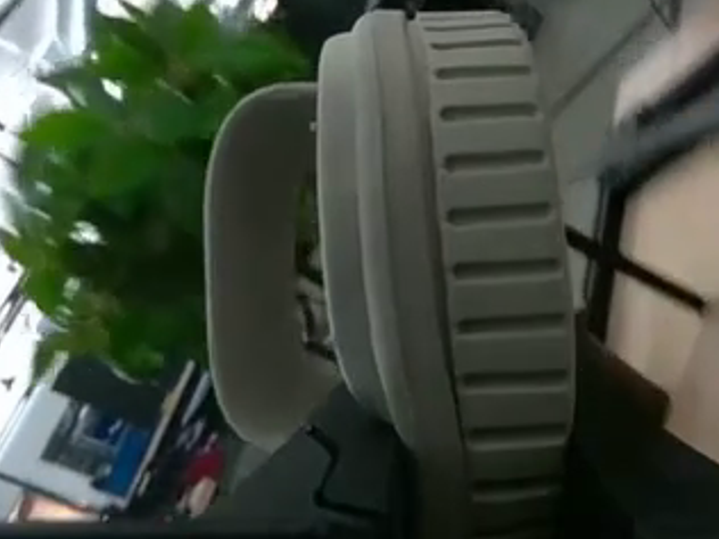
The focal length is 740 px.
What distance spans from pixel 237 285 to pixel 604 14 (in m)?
3.431

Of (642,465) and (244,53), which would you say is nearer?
(642,465)

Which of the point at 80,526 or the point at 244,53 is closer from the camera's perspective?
the point at 80,526

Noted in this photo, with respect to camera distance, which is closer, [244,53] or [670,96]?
[244,53]

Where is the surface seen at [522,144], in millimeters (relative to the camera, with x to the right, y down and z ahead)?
(18, -14, 79)

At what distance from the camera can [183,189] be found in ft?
1.061

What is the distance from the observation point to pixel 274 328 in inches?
6.44

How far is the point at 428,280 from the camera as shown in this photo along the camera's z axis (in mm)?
77

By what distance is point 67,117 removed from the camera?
34.0 cm

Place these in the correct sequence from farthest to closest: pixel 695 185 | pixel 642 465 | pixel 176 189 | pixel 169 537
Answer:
pixel 695 185, pixel 176 189, pixel 642 465, pixel 169 537

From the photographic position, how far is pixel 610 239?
2.018 ft

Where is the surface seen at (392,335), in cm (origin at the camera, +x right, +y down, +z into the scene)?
(0.3, 0.7, 7.6)

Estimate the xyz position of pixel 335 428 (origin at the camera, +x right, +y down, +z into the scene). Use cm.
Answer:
(-0.2, 1.6, 7.5)

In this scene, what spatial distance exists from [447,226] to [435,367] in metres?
0.015

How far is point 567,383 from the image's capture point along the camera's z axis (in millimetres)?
76

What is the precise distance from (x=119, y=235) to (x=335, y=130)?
10.79 inches

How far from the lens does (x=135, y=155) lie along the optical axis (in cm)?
32.5

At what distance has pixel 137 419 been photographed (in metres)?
3.020

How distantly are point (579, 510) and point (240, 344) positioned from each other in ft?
0.339

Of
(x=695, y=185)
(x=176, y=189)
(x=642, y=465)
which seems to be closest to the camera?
(x=642, y=465)

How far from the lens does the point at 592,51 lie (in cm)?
313.4

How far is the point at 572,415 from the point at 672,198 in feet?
1.769

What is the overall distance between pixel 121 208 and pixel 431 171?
10.64 inches
